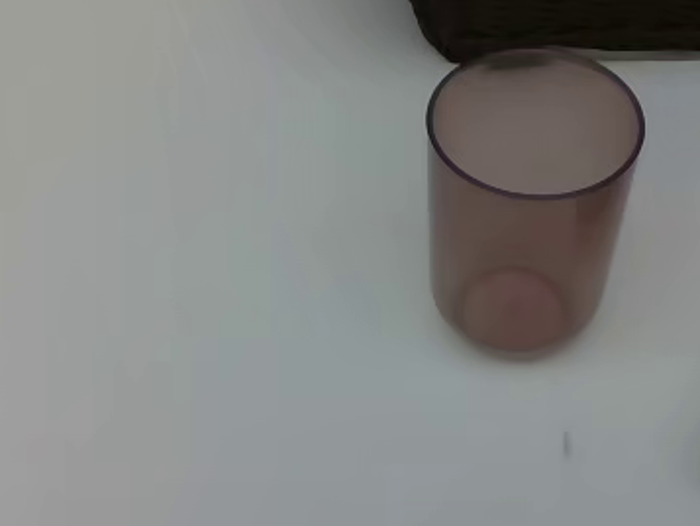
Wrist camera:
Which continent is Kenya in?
Kenya is in Africa.

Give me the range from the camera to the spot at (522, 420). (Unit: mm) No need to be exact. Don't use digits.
Four hundred thirty-one millimetres

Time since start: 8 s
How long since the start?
8 seconds

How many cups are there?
There is one cup.

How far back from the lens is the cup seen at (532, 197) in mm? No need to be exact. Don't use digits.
Three hundred sixty-two millimetres

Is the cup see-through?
Yes, the cup is see-through.

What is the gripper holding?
Nothing visible

